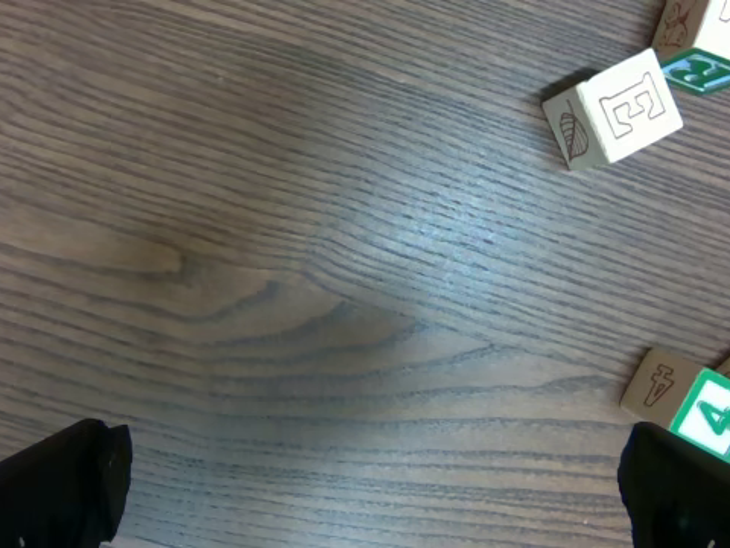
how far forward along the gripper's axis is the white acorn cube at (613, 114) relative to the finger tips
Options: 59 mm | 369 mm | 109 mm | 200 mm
109 mm
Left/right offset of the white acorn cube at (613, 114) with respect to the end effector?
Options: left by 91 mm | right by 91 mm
right by 91 mm
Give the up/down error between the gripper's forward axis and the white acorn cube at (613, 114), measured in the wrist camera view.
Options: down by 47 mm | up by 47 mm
up by 47 mm
